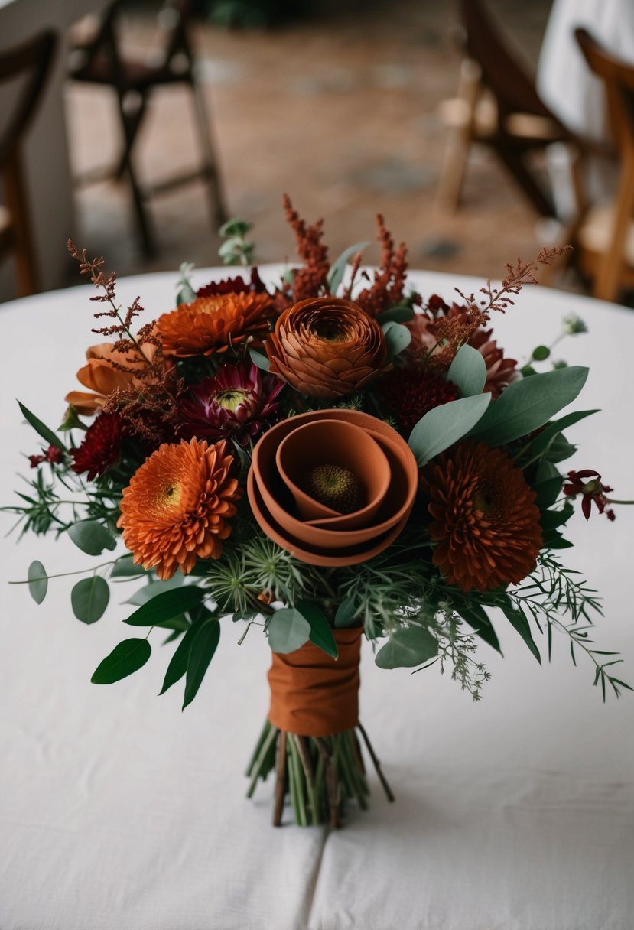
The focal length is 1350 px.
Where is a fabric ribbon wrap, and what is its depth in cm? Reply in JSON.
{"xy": [317, 687], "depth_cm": 97.0}
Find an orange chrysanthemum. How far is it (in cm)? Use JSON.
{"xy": [482, 519], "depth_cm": 83.5}
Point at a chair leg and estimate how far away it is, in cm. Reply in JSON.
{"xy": [136, 186], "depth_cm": 329.1}
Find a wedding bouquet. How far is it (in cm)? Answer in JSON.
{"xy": [320, 491], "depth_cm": 83.3}
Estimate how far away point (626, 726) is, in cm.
110.7
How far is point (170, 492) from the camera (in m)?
0.84
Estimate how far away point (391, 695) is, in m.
1.15
